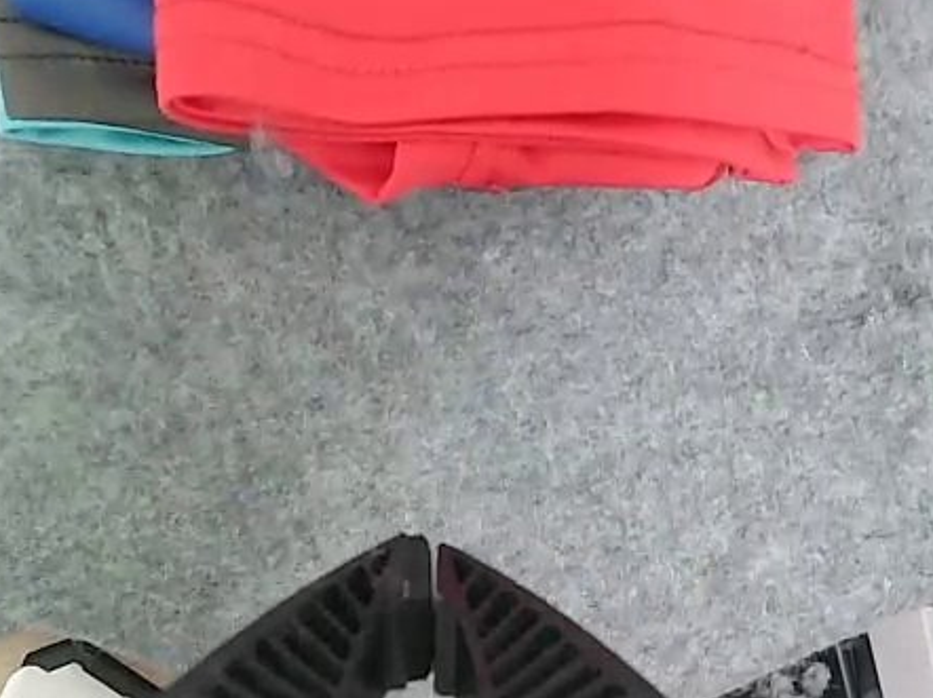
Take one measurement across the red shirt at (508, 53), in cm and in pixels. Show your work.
Actual size ≈ 13.4 cm
Edges: (157, 53), (855, 53)
Size in the image = 855 - 157 = 698 px
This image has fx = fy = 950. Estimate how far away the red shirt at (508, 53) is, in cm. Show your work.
Distance from the camera = focal length · actual size / size in the image = 950 · 13.4 / 698 = 18.2 cm
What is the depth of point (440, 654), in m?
0.121
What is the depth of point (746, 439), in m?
0.287
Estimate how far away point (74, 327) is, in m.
0.232
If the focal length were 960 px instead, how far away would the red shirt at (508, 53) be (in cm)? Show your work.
Distance from the camera = focal length · actual size / size in the image = 960 · 13.4 / 698 = 18.4 cm
